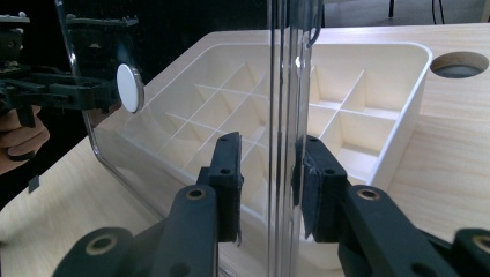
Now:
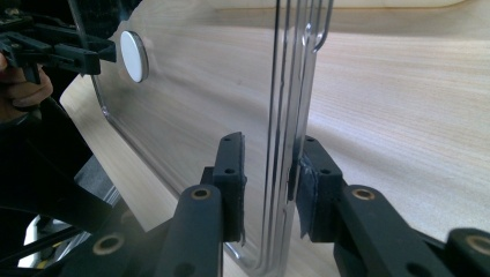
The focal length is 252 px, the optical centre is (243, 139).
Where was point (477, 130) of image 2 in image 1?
out of view
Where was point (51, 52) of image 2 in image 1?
moved
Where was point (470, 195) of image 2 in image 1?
out of view
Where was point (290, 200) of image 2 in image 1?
on the gripper
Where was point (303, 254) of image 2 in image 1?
out of view
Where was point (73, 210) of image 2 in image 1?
out of view
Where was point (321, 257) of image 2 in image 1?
out of view
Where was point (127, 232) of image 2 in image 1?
on the gripper
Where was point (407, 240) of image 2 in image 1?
on the gripper
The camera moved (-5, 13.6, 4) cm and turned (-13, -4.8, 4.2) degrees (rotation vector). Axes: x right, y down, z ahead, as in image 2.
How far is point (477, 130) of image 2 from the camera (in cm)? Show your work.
In image 1: out of view, so can't triangulate
Depth by eye: about 12.6 cm
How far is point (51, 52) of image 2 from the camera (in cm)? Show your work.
In image 1: it moved, so can't triangulate
Depth by eye: about 24.6 cm
